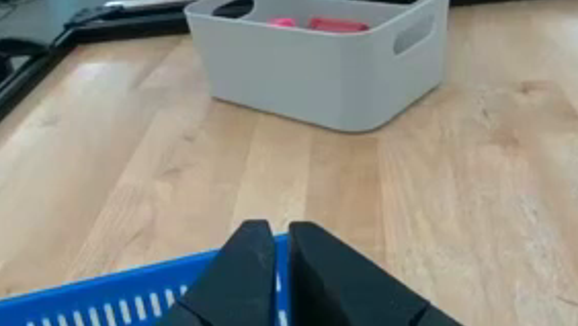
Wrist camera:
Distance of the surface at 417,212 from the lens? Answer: 42cm.
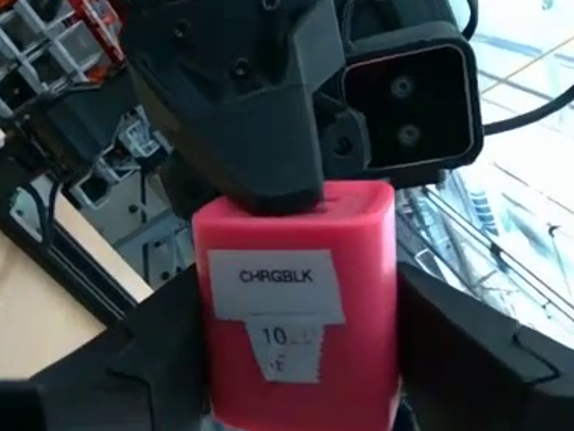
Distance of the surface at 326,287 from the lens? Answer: 8cm.
